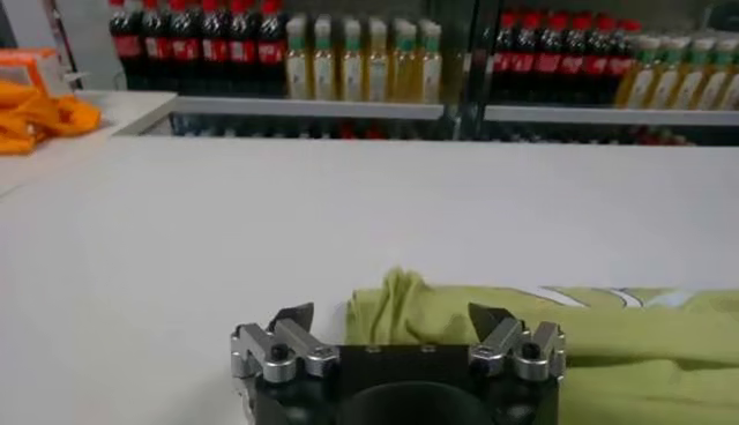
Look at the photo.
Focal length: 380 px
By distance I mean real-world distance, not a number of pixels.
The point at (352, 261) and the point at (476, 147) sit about 34 centimeters from each other.
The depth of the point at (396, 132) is 130 centimeters.
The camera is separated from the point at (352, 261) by 33 centimeters.
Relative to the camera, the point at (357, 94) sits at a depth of 104 centimeters.
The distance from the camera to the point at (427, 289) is 28 centimeters.
